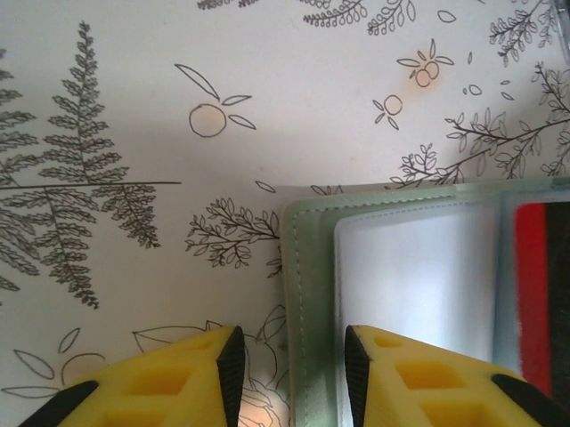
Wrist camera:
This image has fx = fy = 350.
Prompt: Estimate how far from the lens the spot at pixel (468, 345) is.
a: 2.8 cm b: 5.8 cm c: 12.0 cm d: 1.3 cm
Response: c

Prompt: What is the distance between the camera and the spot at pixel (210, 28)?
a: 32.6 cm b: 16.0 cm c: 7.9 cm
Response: c

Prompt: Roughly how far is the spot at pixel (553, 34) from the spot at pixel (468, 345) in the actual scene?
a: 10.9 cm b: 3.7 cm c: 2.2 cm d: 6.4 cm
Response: a

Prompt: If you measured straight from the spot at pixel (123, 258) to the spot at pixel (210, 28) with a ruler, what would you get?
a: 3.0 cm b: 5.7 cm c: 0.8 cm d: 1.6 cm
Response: b

